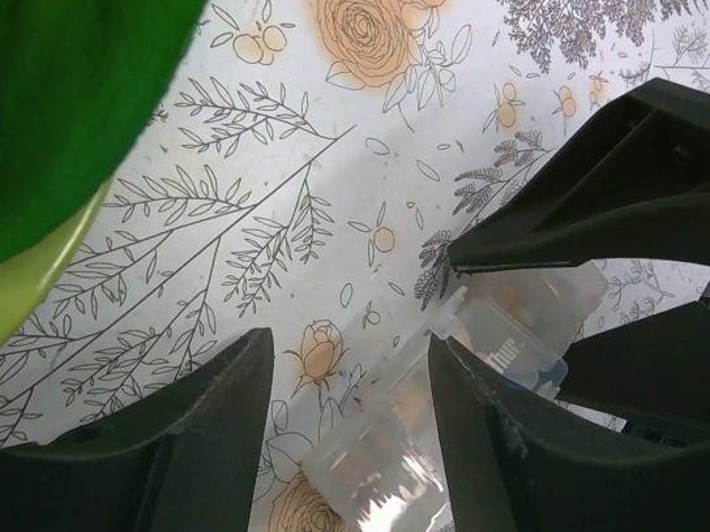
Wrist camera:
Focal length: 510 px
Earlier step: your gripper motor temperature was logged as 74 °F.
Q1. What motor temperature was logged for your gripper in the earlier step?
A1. 74 °F

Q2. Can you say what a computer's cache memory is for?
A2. It keeps frequently used data close to the processor so it can be reached faster.

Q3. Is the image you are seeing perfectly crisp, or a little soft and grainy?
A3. A little soft and grainy

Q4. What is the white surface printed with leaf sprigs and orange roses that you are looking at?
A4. It is a floral-patterned covering, such as a tablecloth.

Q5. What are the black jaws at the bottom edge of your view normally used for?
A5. Gripping and holding objects

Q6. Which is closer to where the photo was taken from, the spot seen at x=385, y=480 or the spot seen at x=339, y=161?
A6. the spot seen at x=385, y=480

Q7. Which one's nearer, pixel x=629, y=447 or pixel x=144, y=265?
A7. pixel x=629, y=447

